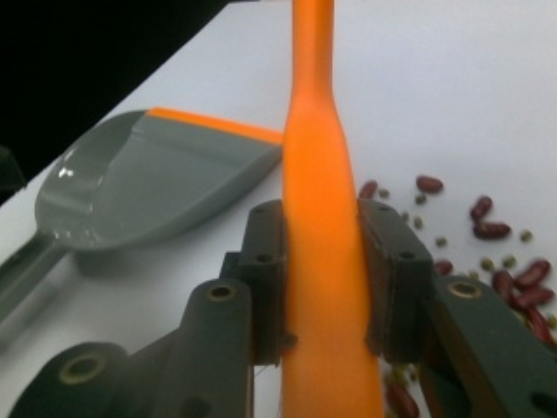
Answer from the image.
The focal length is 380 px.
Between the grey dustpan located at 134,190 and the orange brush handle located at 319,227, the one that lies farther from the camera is the grey dustpan.
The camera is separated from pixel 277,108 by 11.8 inches.
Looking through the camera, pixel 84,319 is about 9.2 inches away.
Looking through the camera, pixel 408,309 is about 2.9 inches away.
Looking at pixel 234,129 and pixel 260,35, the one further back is pixel 260,35.
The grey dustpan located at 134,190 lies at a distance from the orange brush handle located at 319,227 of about 9.4 inches.
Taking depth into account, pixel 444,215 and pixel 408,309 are 5.2 inches apart.
